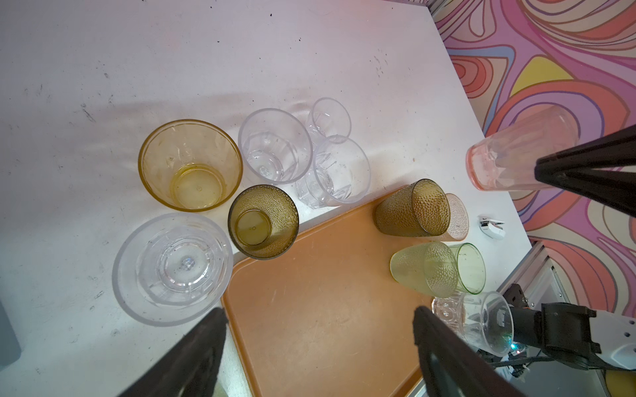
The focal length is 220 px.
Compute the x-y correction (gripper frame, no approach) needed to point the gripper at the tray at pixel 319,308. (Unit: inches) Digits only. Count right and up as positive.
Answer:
0.1, -7.2
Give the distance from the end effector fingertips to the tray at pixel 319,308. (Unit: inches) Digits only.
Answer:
9.3
